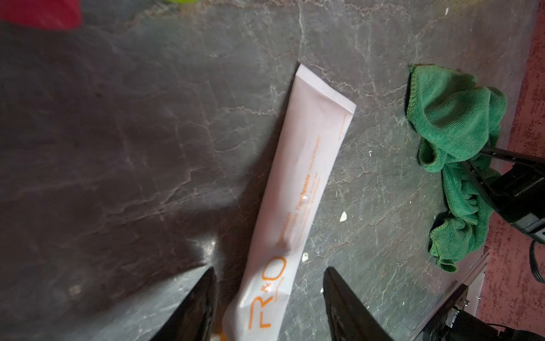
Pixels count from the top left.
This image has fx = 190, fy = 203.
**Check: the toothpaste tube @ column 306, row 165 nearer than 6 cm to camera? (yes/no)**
No.

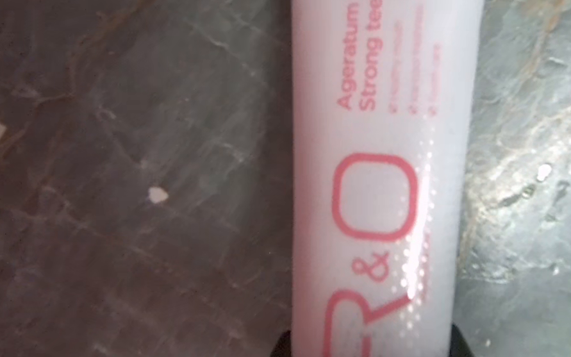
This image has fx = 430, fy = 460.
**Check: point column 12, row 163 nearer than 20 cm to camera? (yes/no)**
Yes.

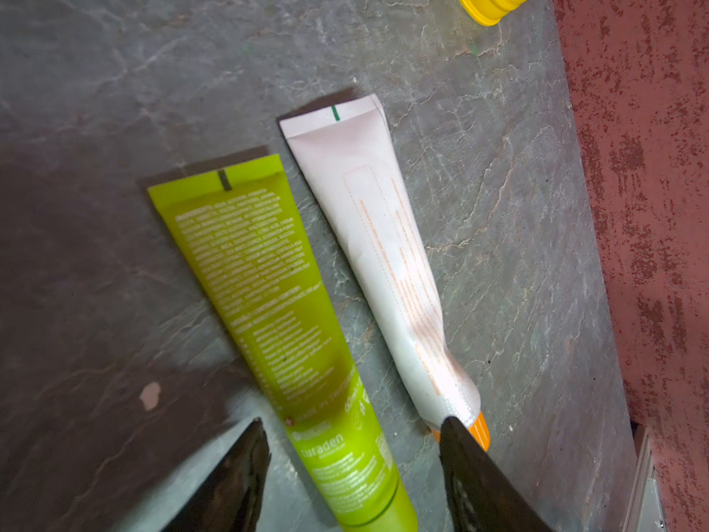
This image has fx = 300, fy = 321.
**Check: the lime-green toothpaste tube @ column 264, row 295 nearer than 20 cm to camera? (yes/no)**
Yes.

